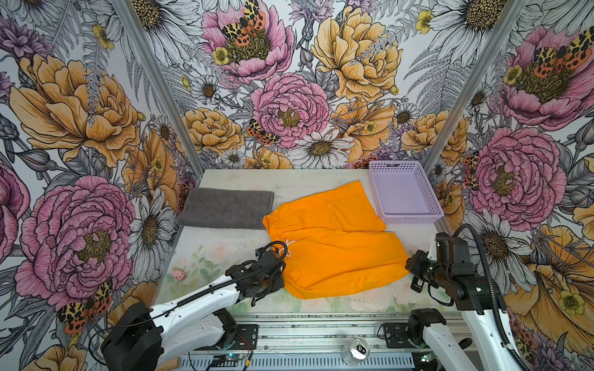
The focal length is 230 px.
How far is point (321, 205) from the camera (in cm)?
107.6
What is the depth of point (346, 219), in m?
1.038
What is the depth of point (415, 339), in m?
0.689
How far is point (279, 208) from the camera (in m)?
1.020
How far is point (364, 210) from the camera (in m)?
1.078
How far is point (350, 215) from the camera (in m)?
1.055
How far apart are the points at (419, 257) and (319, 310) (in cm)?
38.7
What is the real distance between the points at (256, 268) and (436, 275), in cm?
46.9
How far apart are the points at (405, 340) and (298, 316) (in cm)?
35.1
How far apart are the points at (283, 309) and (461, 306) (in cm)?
54.1
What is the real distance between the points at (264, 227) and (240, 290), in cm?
42.2
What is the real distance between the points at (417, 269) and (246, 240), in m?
0.650
